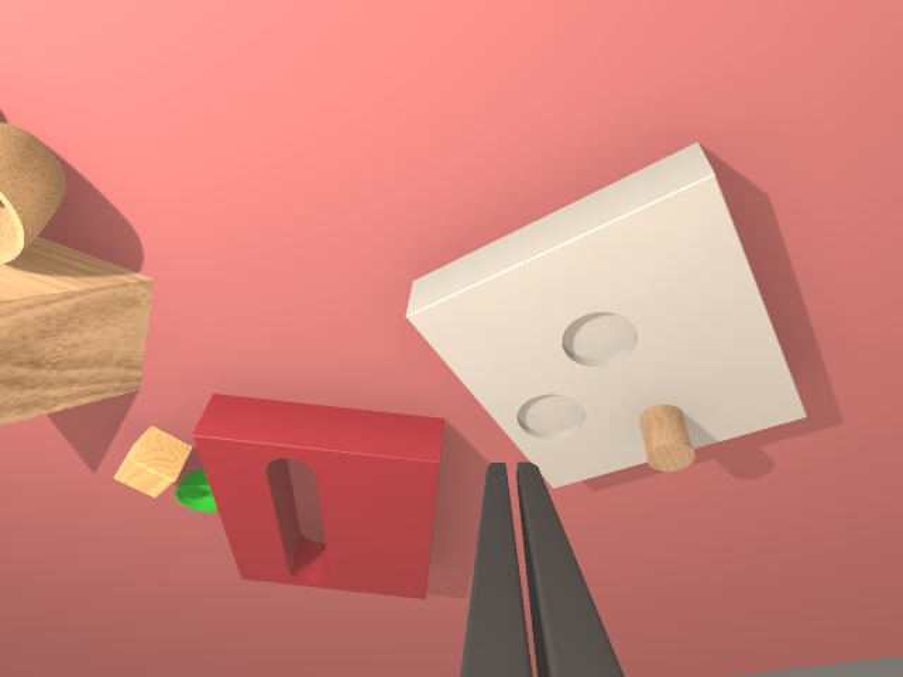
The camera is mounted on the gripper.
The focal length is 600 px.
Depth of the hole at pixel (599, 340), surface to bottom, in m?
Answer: Approximately 0.005 m
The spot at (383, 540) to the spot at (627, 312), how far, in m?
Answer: Approximately 0.230 m
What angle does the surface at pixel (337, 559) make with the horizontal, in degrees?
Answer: Approximately 0°
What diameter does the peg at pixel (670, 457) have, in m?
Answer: Approximately 0.022 m
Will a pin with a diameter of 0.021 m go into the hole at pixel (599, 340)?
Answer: Yes
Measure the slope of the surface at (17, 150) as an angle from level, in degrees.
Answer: Approximately 82°
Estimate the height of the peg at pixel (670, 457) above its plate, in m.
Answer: Approximately 0.024 m
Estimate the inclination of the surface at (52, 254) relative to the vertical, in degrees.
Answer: Approximately 0°
